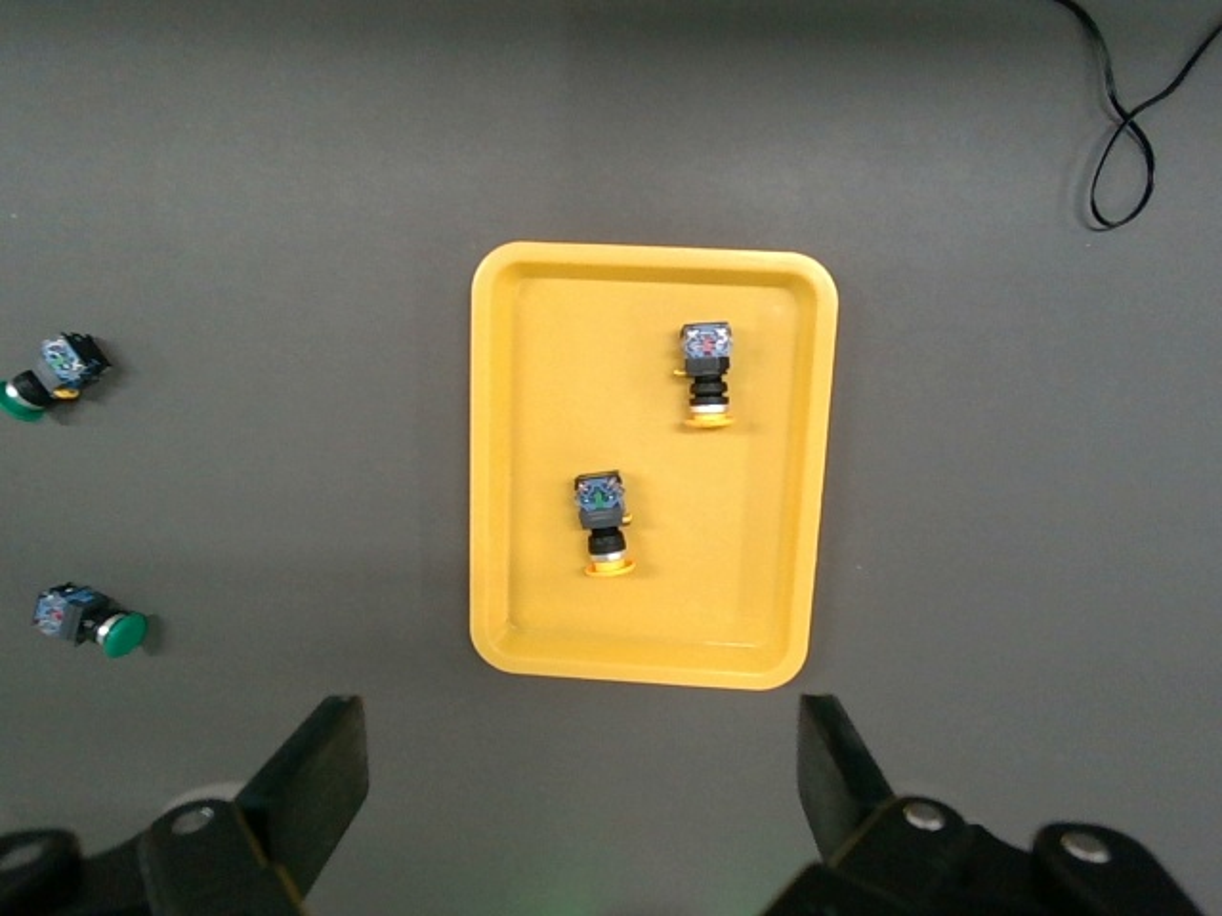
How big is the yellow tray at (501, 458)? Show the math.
True size: about 33.6 cm
Opposite edges: (637, 683), (656, 246)
Apparent size = sqrt((656 - 637)^2 + (683 - 246)^2) = 437 px
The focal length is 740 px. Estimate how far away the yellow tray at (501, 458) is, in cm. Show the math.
Depth = focal length * true size / apparent size = 740 * 33.6 / 437 = 56.9 cm
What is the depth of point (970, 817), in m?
0.616
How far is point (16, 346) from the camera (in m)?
0.610
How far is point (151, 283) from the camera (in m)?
0.592
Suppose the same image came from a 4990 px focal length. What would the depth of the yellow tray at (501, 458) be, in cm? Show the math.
Depth = focal length * true size / apparent size = 4990 * 33.6 / 437 = 383.7 cm
